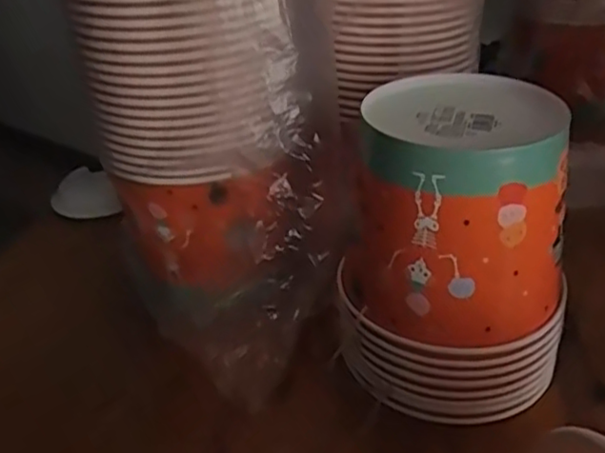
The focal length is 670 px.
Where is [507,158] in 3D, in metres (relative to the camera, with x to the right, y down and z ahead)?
(0.118, -0.039, 0.382)

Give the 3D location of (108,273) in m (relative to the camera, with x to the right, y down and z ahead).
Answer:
(-0.173, 0.042, 0.604)

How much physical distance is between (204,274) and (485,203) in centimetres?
25.9

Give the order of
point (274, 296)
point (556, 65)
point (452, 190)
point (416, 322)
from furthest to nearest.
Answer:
point (556, 65)
point (274, 296)
point (416, 322)
point (452, 190)

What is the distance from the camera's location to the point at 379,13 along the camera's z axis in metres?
0.51

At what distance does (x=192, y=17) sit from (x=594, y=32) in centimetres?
58.4

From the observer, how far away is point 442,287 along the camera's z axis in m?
0.41

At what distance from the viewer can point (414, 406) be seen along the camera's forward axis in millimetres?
458

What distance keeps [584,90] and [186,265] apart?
1.928 feet

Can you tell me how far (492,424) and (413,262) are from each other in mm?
135

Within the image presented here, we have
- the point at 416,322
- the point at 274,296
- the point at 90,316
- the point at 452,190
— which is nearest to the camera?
the point at 452,190

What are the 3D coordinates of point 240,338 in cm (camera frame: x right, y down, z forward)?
(-4.5, 8.1, 48.8)

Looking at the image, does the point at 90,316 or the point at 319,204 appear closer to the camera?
the point at 319,204

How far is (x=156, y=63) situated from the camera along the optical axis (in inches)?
17.08

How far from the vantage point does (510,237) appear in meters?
0.39

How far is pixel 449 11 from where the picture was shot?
1.729 feet

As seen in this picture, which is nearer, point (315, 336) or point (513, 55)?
point (315, 336)

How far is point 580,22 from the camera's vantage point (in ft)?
2.65

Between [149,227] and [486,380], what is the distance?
28.2cm

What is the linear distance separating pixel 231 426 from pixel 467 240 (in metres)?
0.20

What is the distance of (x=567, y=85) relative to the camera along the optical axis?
862mm

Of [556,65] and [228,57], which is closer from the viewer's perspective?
[228,57]

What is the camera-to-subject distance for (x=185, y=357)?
19.38 inches
